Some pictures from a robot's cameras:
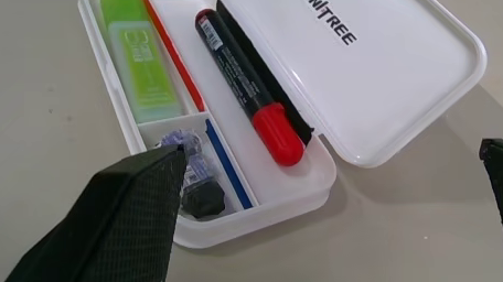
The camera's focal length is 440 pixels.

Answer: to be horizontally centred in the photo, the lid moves left.
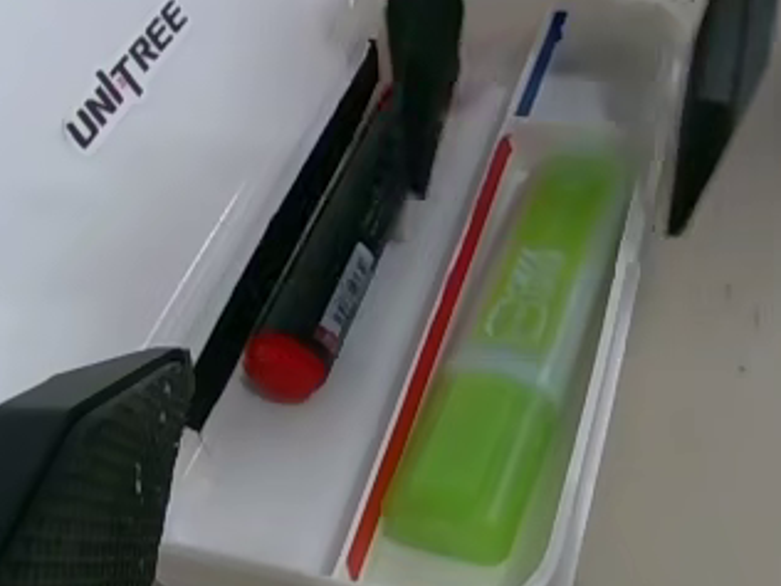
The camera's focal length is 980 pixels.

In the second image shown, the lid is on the left.
